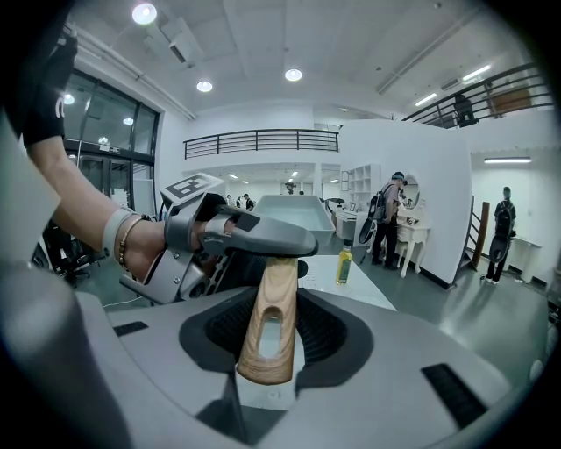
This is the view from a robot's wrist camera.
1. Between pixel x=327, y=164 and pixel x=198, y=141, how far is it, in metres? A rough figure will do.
5.15 metres
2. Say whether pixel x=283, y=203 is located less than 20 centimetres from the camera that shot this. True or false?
false
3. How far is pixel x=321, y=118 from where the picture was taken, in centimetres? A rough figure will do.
541 centimetres
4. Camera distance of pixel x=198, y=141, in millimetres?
4361 millimetres
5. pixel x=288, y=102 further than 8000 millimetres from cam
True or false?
false
